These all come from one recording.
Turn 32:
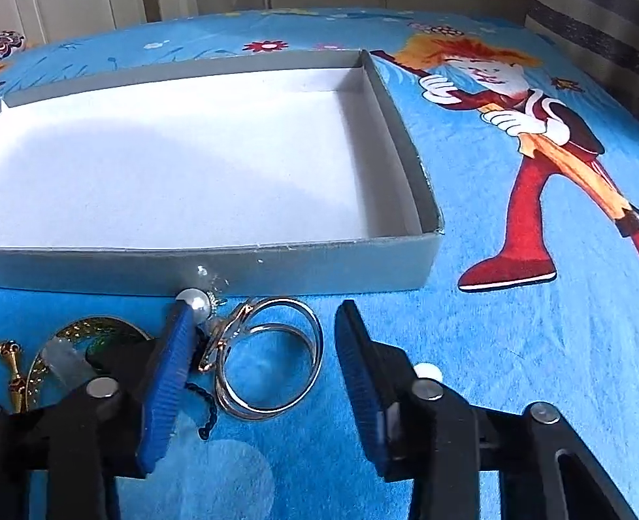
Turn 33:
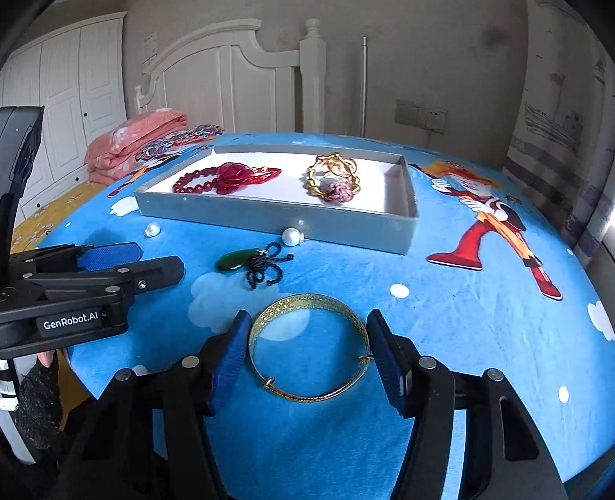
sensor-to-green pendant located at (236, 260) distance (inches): 7
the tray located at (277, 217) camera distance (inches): 7
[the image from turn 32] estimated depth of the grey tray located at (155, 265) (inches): 5
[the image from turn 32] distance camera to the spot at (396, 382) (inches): 3
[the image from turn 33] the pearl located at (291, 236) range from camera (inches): 7
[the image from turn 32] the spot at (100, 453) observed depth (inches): 2
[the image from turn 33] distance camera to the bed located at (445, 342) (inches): 4
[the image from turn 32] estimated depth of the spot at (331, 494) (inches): 4
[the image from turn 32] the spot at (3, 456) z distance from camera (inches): 2
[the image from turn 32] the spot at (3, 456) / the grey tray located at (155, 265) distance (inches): 4
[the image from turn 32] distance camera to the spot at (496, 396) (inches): 5
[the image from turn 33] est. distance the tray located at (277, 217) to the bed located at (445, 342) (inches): 6
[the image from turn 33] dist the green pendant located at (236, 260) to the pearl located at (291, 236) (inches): 2
